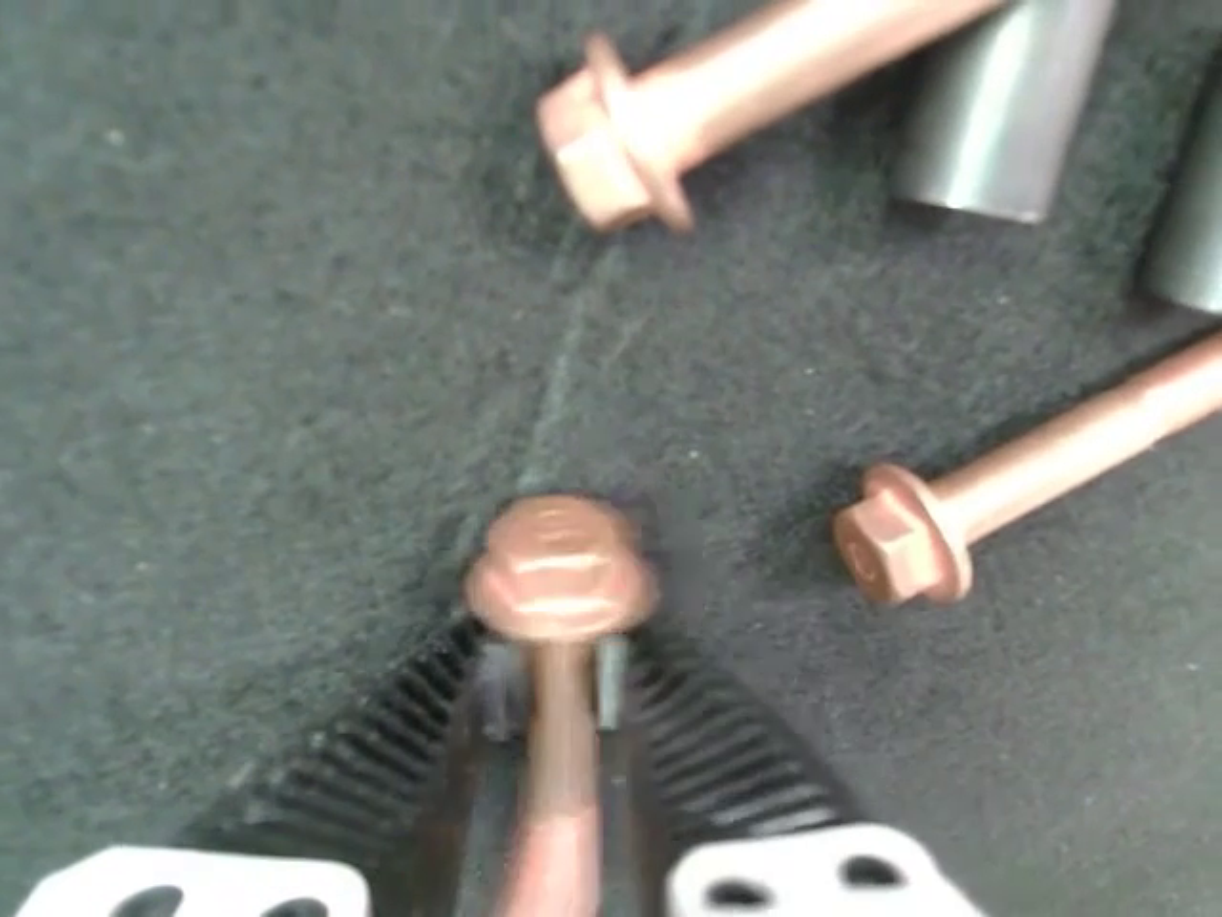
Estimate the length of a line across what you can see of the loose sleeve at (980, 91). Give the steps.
Real size ≈ 1.8 cm
Opposite edges: (925, 73), (1077, 123)
Size in the image = √((1077 - 925)² + (123 - 73)²) = 160 px
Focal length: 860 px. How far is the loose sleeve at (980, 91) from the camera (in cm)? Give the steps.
Distance = focal length · real size / size in the image = 860 · 1.8 / 160 = 9.7 cm
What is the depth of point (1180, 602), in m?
0.146
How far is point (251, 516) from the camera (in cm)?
10.7
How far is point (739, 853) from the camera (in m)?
0.074
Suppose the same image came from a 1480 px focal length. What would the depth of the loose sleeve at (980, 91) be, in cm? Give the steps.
Distance = focal length · real size / size in the image = 1480 · 1.8 / 160 = 16.6 cm
